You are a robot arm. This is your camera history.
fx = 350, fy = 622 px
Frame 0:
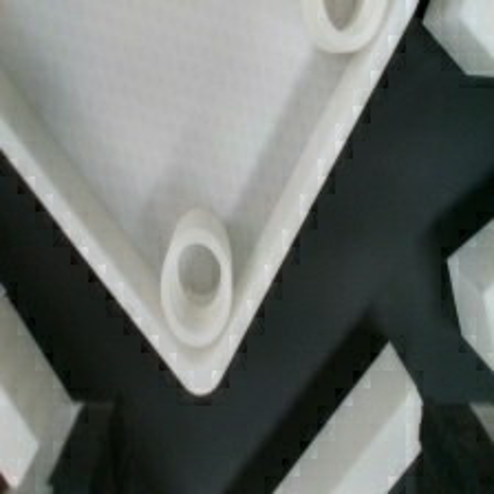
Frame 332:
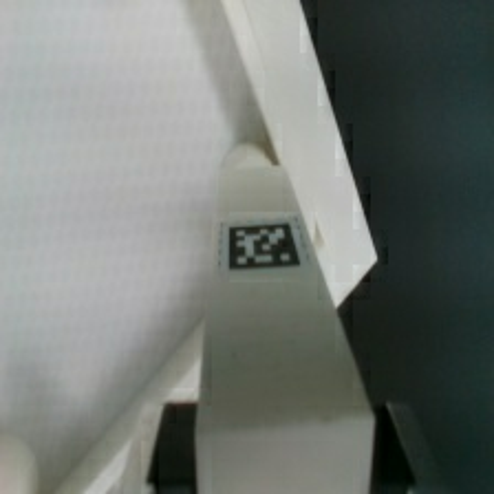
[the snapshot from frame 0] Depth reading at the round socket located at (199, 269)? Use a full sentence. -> Seen from the camera, the round socket located at (199, 269) lies at a depth of 7.4 inches.
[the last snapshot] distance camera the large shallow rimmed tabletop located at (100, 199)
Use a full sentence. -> The distance from the camera to the large shallow rimmed tabletop located at (100, 199) is 7.0 inches.
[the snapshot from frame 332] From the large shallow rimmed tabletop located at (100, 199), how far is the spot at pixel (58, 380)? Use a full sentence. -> A string stretched from the large shallow rimmed tabletop located at (100, 199) to the spot at pixel (58, 380) would measure 2.5 inches.
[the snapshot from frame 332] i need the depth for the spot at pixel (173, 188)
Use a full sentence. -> The spot at pixel (173, 188) lies at roughly 7.1 inches from the camera.
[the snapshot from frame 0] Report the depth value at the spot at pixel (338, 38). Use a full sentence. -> Measured from the camera, the spot at pixel (338, 38) is 5.9 inches away.
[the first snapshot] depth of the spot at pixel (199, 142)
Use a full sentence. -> In camera coordinates, the spot at pixel (199, 142) has a depth of 7.0 inches.
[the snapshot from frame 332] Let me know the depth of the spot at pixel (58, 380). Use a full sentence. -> From the lens, the spot at pixel (58, 380) is about 7.6 inches away.
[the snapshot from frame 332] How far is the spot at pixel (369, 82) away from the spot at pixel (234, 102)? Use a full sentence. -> Measured in 3D, the distance from the spot at pixel (369, 82) to the spot at pixel (234, 102) is 2.8 inches.
